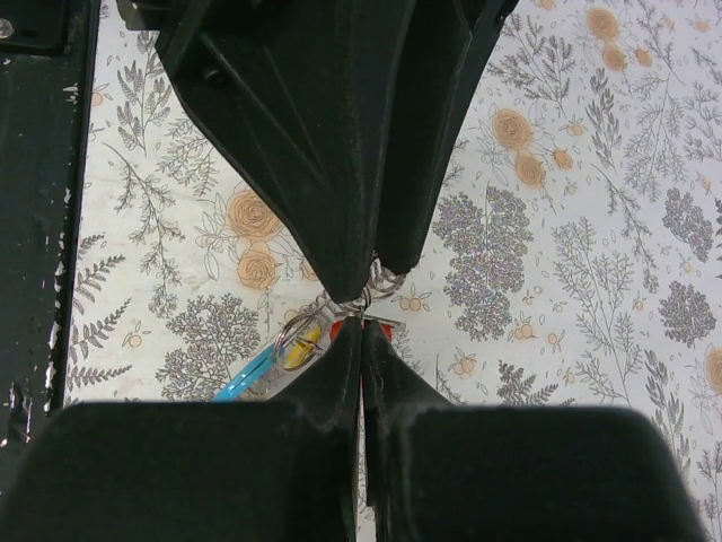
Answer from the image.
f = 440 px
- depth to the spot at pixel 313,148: 4.3 inches
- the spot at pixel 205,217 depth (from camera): 12.1 inches
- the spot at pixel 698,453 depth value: 14.3 inches
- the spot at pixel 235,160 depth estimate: 4.9 inches
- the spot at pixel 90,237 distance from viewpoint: 11.3 inches
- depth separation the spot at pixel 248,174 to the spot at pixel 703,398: 9.9 inches
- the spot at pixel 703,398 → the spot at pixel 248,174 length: 17.0 inches
